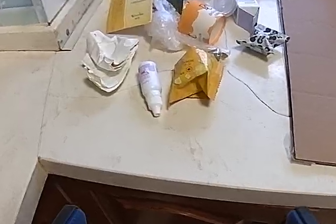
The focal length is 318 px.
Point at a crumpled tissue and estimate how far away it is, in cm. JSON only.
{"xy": [109, 57], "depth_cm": 40.5}
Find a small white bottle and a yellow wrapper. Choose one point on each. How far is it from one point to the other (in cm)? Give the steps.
Small white bottle: pixel (150, 85), depth ≈ 38.5 cm
Yellow wrapper: pixel (195, 75), depth ≈ 36.3 cm
Offset in the image plane ≈ 5.5 cm
Depth offset = 38.5 - 36.3 = 2.2 cm
Distance = √(offset in the image plane² + depth offset²) = √(5.5² + 2.2²) = 5.9 cm
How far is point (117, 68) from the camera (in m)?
0.398
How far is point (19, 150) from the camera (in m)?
0.351
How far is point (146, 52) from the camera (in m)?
0.449
